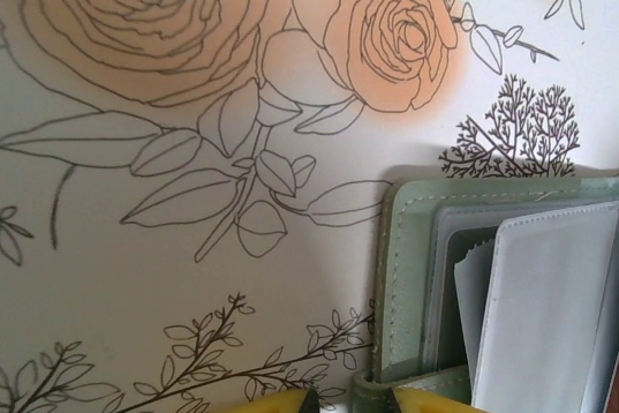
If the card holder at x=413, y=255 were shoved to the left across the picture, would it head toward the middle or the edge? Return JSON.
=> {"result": "the middle"}
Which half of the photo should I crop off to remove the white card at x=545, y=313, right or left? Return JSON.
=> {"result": "right"}
